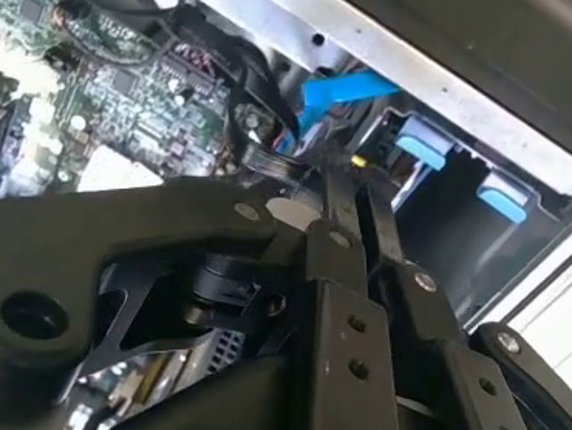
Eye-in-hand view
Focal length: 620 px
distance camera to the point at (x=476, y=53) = 157mm.
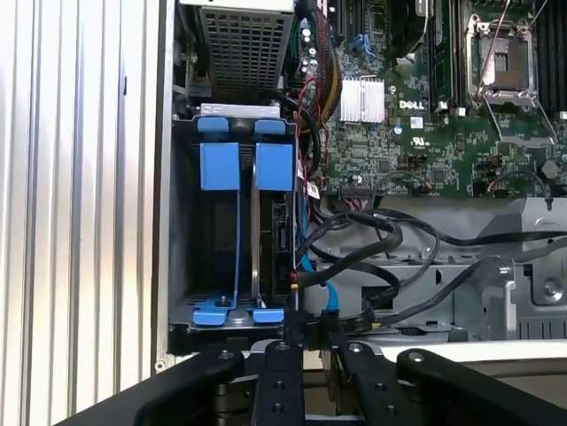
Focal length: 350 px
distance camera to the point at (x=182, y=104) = 206mm.
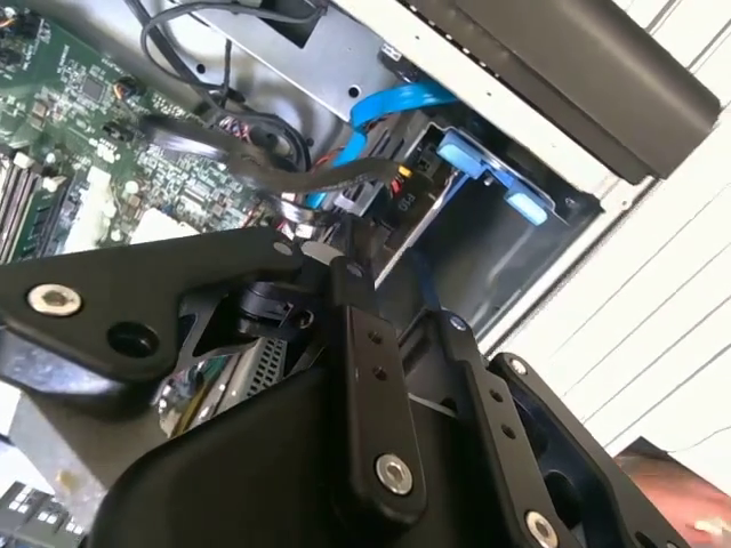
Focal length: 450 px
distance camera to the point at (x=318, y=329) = 112mm.
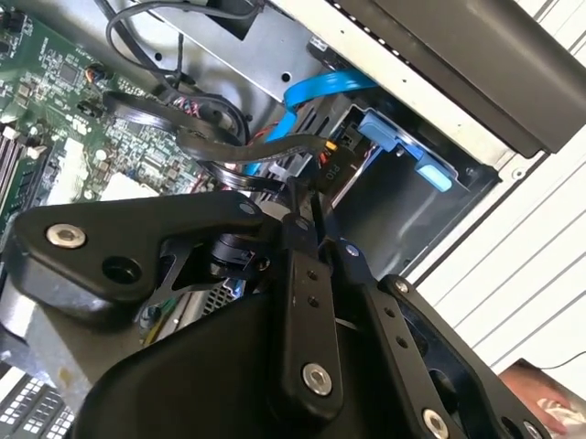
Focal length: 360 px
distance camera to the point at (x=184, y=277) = 103mm.
